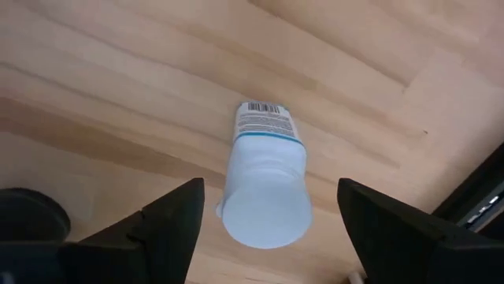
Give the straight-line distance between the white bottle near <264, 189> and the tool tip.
0.4 inches
